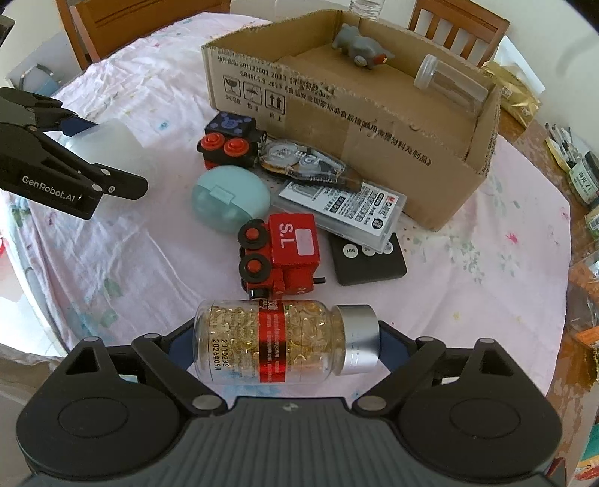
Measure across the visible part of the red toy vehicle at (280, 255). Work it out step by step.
True size ≈ 4.8 cm
Endpoints: (240, 262), (318, 249)
Size in pixels = √((318 - 240)² + (262 - 249)²) = 79 px
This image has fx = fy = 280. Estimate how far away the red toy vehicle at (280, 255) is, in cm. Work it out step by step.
Depth = focal length · true size / size in pixels = 280 · 4.8 / 79 = 17.0 cm
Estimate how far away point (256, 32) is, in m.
0.217
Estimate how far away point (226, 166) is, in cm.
20.2
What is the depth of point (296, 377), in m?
0.116
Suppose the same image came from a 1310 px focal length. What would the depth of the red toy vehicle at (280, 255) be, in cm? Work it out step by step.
Depth = focal length · true size / size in pixels = 1310 · 4.8 / 79 = 79.6 cm
